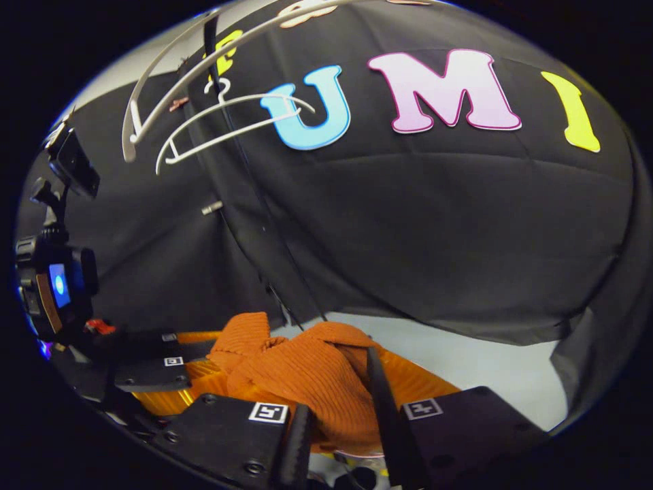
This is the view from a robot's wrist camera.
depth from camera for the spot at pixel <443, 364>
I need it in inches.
The camera is 29.0in from the spot at pixel <443, 364>.
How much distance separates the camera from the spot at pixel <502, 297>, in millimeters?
About 587mm.
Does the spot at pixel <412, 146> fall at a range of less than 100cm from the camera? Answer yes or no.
Yes.
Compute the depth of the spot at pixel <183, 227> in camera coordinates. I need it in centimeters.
That's 84.3cm.
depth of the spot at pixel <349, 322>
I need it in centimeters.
Roughly 113.2cm from the viewpoint.
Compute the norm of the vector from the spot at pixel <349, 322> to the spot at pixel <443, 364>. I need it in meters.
It comes to 0.574m.
